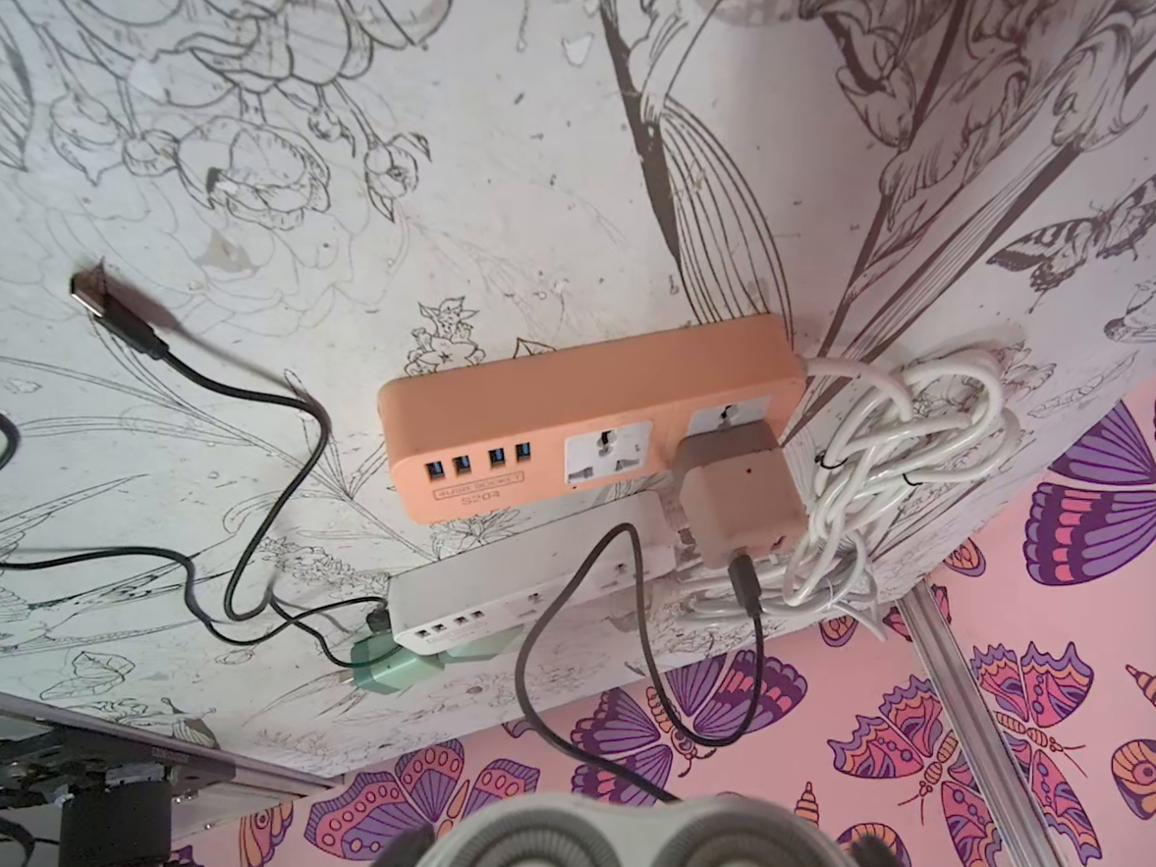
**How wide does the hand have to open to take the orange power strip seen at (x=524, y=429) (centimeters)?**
Somewhere near 5.3 cm.

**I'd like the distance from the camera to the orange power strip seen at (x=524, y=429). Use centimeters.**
The orange power strip seen at (x=524, y=429) sits about 23.1 cm away.

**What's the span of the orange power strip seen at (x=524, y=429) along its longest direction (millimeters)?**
154 mm end to end.

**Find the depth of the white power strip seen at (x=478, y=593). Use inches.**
Close to 13.9 in.

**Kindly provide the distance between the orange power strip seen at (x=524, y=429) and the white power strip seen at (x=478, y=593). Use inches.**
I get 5.9 in.

